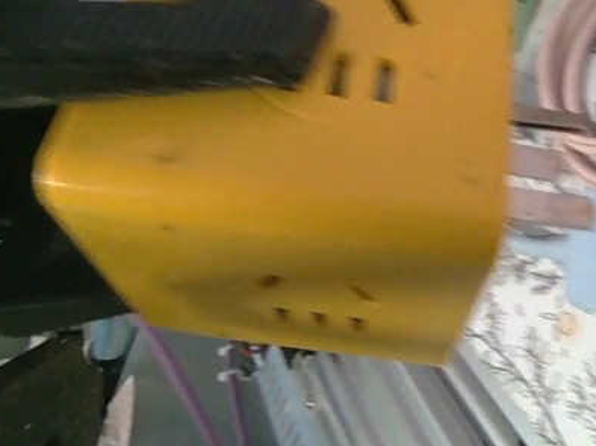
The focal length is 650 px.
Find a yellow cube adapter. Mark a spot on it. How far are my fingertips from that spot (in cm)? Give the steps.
Where the fingertips would meet: pixel (409, 369), depth ≈ 9.5 cm
Yellow cube adapter: pixel (283, 215), depth ≈ 8.0 cm
Ahead = object depth − fingertip depth = 8.0 − 9.5 = -1.5 cm
Right of the fingertips ≈ -1.6 cm
Down from the fingertips ≈ -2.4 cm
Straight-line distance = √(ahead² + right² + down²) = √((-1.5)² + (-1.6)² + (-2.4)²) = 3.3 cm
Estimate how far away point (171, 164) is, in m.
0.081
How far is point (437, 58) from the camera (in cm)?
9.2
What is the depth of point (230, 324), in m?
0.116
